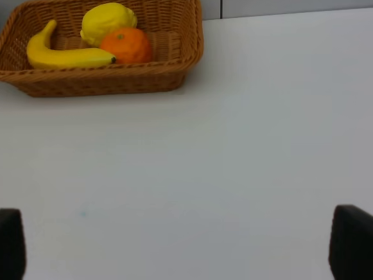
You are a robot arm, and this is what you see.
In the pointing direction, the distance still to close between the jaws and the orange @ (127, 45) is 435 millimeters.
Aligning the TCP with the orange @ (127, 45) requires a shift to the left.
